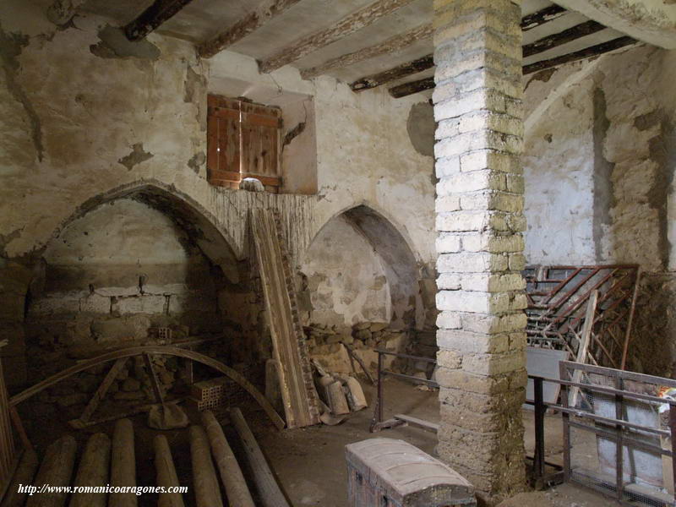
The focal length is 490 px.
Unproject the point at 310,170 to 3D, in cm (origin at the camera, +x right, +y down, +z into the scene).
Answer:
(-36, -110, 644)

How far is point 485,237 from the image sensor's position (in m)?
3.23

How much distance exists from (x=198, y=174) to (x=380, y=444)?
3.60m

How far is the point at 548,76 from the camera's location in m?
6.47

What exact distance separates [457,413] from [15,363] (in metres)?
3.91

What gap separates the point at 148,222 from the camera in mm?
6043

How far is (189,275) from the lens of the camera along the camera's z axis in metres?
6.41

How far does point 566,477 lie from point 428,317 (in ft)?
12.6

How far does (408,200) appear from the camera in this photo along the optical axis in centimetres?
714

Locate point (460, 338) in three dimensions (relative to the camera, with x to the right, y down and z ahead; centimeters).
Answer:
(86, 59, 338)

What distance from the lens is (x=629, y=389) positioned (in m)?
3.42

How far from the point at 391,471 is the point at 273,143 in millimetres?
5236

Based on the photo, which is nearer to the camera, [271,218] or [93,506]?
[93,506]

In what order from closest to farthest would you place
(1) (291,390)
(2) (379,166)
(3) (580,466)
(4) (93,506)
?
(4) (93,506) → (3) (580,466) → (1) (291,390) → (2) (379,166)

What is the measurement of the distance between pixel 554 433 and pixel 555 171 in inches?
141

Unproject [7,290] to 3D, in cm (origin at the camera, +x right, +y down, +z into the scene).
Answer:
(-297, 33, 437)

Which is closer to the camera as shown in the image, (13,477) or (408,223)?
(13,477)

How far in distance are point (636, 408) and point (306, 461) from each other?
8.46 feet

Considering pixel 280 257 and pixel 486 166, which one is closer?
pixel 486 166

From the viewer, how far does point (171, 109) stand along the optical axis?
525cm

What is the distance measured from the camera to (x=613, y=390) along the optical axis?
312 cm

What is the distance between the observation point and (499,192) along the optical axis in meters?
3.29

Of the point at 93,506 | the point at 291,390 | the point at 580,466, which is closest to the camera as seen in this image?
the point at 93,506
